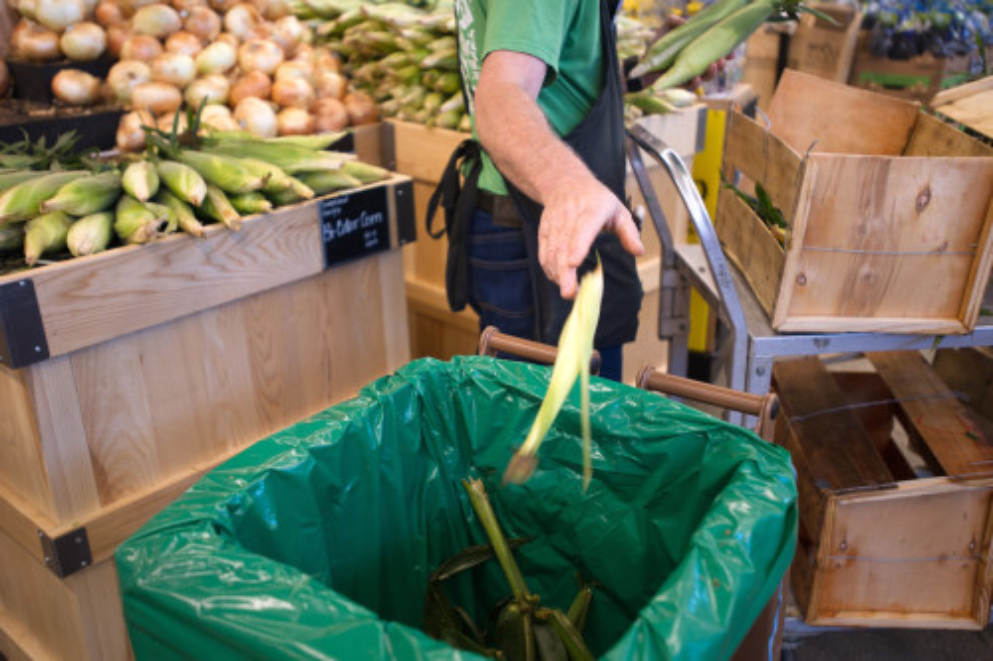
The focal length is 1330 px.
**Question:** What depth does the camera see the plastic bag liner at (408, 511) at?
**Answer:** Depth: 1.255 meters.

